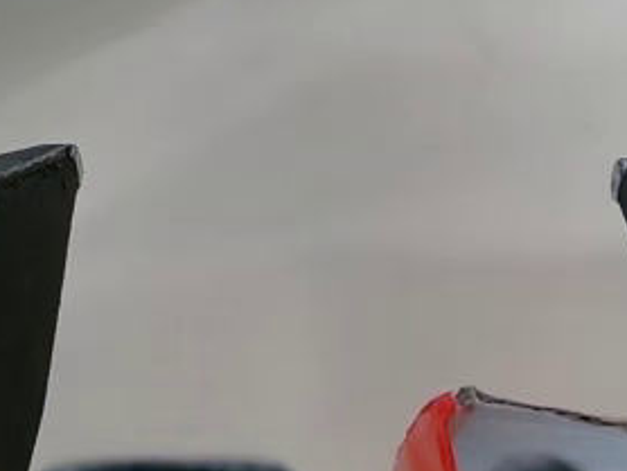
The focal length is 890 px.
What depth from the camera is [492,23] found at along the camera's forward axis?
31.1 centimetres

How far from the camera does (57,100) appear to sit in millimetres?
276

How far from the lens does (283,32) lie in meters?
0.301

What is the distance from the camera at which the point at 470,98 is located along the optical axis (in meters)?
0.288

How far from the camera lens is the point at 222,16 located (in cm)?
30.4

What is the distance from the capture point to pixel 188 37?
0.296 m

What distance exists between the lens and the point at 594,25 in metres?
0.314

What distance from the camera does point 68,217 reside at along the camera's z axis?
99mm
